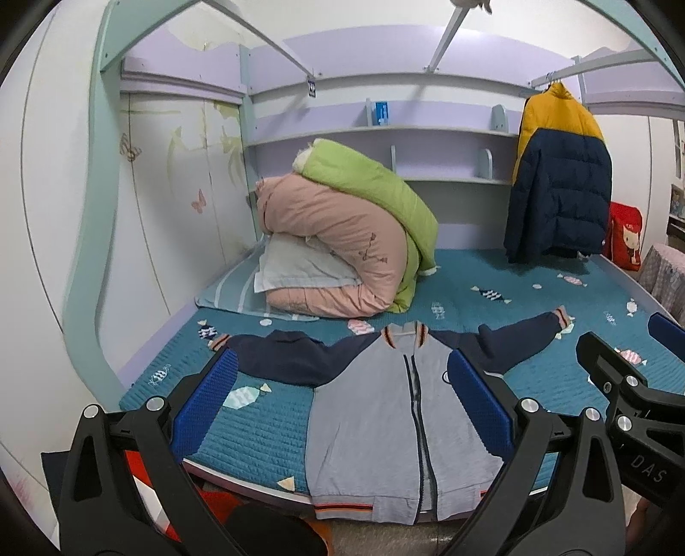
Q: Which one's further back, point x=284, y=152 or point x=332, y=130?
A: point x=284, y=152
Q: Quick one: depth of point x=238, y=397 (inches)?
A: 22.5 in
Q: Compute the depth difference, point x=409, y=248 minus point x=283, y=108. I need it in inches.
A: -11.7 in
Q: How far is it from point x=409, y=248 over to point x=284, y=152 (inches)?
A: 33.7 in
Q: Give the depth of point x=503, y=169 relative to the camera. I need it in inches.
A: 41.0 in
